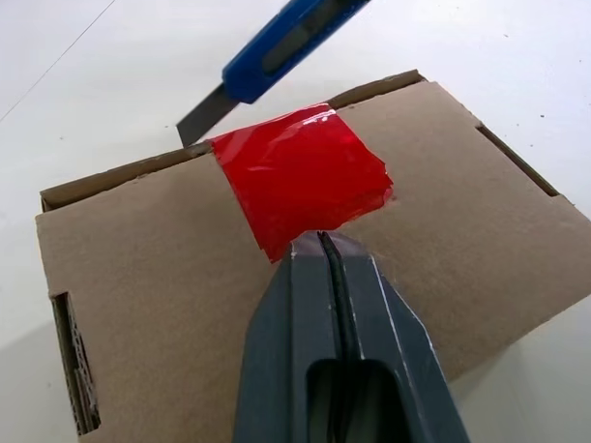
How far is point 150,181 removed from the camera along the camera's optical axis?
0.395 feet

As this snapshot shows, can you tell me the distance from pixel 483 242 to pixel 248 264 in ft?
0.221

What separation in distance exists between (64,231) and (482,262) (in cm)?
11.9

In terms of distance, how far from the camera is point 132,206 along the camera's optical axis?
0.374 ft

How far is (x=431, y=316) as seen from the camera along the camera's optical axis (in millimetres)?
98

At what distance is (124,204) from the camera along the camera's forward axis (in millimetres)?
114

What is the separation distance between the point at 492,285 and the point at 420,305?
0.021 metres

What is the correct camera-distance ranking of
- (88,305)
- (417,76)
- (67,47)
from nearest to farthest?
(88,305), (417,76), (67,47)

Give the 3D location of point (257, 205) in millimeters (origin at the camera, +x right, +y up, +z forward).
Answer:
(-11, 5, 115)

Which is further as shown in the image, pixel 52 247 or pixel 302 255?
pixel 52 247

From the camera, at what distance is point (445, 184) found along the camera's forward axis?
0.122 meters

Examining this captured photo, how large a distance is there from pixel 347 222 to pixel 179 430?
68 mm

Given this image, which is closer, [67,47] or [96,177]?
[96,177]

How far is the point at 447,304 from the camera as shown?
0.327 feet

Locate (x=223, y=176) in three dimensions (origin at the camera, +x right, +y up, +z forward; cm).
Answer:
(-2.3, 1.4, 12.2)

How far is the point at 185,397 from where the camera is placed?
0.276 ft

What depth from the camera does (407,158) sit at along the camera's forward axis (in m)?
0.128

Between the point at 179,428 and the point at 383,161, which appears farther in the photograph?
the point at 383,161

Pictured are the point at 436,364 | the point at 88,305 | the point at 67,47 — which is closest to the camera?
the point at 436,364

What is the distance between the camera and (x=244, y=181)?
0.396ft

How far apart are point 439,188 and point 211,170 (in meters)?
0.073

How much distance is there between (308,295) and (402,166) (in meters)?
0.075

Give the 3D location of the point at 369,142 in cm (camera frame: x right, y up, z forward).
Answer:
(2.5, 2.7, 13.2)
